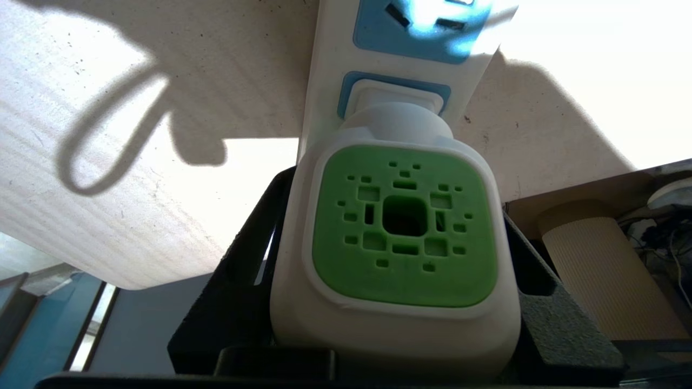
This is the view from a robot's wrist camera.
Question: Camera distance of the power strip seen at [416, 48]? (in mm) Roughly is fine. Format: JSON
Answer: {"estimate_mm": 123}

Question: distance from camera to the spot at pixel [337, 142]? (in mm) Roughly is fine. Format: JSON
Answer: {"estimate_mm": 88}

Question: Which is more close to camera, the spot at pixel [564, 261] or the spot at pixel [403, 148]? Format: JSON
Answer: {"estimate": "spot at pixel [403, 148]"}

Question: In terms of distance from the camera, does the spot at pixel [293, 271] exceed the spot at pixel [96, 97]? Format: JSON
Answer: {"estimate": false}

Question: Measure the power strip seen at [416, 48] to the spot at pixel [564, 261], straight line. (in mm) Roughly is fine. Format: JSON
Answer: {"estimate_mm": 1126}

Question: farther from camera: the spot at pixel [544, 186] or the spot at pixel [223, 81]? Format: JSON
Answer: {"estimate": "spot at pixel [544, 186]"}

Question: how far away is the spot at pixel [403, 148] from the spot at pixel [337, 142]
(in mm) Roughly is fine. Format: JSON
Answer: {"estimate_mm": 16}

